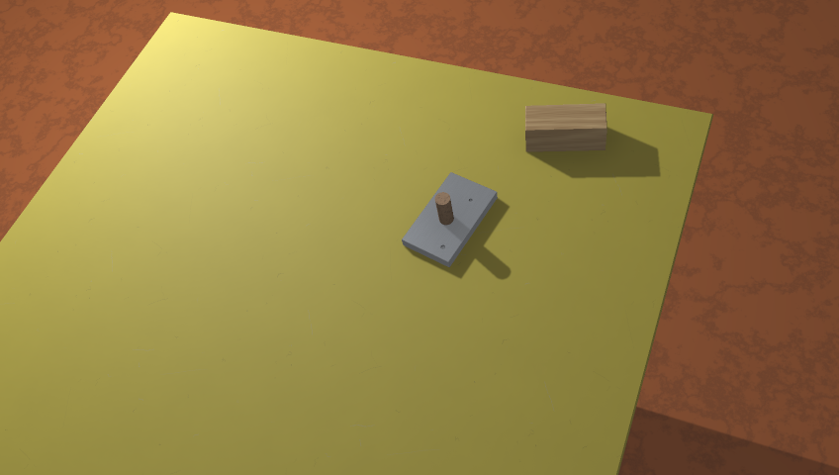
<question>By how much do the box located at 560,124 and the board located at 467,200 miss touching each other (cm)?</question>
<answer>8.4</answer>
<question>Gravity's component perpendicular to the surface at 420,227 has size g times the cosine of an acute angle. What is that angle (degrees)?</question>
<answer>0</answer>
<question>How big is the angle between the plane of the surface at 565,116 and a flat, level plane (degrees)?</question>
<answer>0</answer>
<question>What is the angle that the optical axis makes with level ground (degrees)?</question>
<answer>56</answer>
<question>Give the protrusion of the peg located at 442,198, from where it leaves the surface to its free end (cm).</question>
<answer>4.6</answer>
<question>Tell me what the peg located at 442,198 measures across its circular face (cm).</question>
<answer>2.0</answer>
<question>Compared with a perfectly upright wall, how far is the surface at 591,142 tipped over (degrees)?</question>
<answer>0</answer>
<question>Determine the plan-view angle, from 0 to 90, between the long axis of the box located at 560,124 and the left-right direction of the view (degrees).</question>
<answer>5</answer>
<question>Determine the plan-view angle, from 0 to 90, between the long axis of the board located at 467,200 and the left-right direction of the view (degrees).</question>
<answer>57</answer>
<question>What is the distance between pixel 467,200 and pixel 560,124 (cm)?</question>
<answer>16.0</answer>
